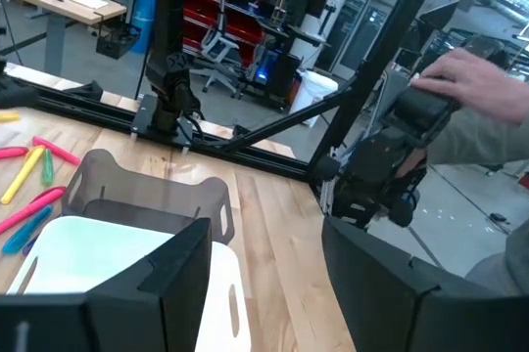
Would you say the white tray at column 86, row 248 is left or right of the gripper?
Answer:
The white tray at column 86, row 248? left.
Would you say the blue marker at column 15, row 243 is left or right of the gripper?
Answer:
The blue marker at column 15, row 243? left.
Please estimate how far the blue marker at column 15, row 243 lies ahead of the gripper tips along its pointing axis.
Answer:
0.208 m from the fingertips.
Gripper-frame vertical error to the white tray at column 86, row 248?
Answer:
Move 0.125 m down.
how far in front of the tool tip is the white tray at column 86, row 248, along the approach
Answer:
Approximately 0.185 m.
